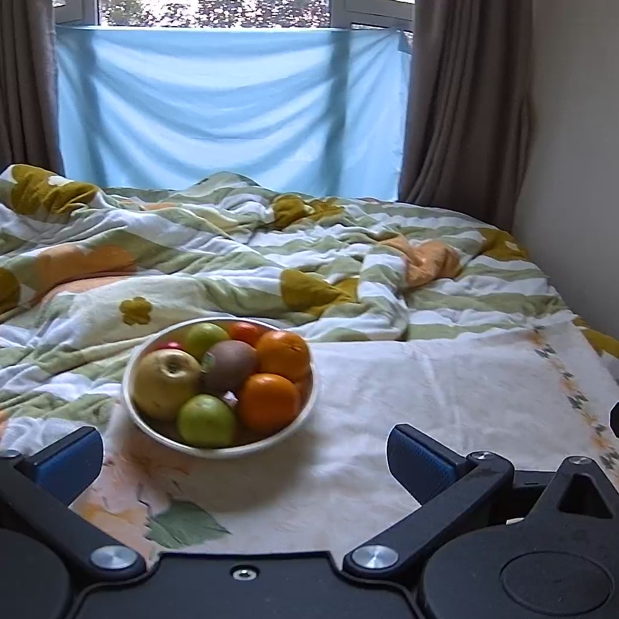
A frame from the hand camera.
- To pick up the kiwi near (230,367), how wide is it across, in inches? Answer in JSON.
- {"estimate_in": 1.8}
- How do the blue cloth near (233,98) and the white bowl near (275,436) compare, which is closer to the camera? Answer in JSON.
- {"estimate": "white bowl"}
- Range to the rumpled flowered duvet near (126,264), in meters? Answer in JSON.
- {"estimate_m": 0.978}
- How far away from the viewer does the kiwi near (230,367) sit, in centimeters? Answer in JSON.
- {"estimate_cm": 40.3}
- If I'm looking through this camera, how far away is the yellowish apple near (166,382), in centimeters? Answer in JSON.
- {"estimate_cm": 39.3}
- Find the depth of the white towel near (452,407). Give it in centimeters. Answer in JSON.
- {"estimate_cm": 44.0}
